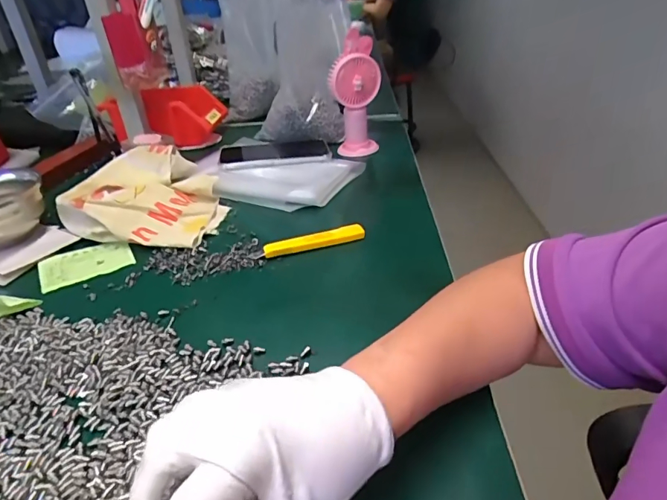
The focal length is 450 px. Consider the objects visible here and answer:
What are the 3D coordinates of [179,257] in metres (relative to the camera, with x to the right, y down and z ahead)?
(-0.174, 0.009, 0.508)

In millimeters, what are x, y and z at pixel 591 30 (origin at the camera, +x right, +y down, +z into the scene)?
(318, -271, 556)

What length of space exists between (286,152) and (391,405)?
58.2 centimetres

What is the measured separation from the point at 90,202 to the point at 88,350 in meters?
0.232

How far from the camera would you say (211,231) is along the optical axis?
0.557 metres

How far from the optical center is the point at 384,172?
2.256ft

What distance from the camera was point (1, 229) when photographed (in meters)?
0.532

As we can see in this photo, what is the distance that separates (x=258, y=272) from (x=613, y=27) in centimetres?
53.6

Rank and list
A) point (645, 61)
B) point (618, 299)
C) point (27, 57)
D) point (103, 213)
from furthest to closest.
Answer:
point (27, 57)
point (645, 61)
point (103, 213)
point (618, 299)

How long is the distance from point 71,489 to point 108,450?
0.030 metres

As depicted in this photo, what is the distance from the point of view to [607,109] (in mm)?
712

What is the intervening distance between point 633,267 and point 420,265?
25.3 centimetres

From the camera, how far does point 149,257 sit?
51.7 centimetres

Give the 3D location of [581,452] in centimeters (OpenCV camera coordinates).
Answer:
(36.0, 29.4, 65.7)

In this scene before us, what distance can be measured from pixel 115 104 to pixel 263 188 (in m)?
0.358

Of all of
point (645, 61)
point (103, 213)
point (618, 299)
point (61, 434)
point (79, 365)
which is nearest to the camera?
point (618, 299)

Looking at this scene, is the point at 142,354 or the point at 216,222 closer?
the point at 142,354

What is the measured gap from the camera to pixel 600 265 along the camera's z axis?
296mm

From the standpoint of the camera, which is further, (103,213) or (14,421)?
(103,213)

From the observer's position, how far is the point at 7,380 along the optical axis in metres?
0.367

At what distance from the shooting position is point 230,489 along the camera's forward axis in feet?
0.594

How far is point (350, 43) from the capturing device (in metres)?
0.693

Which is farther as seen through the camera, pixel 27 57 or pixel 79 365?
pixel 27 57
